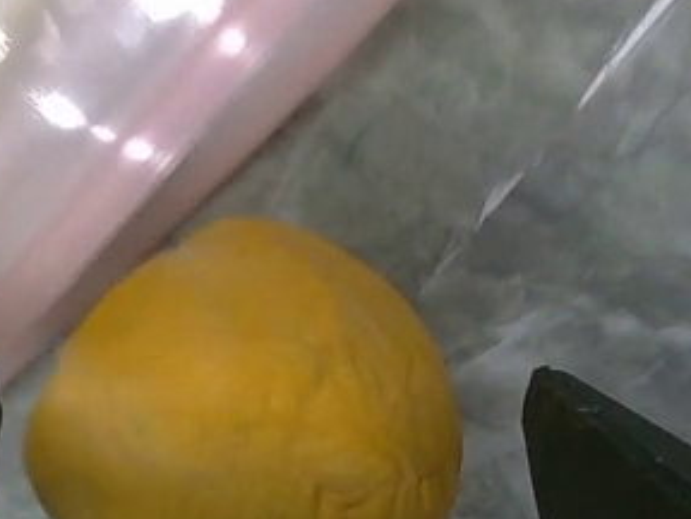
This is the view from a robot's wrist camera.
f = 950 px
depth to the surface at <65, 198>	16.6 centimetres
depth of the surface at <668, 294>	16.8 centimetres
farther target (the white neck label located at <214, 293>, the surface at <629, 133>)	no white neck label in this image
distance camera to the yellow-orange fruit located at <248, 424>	11.7 centimetres
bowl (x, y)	not in view
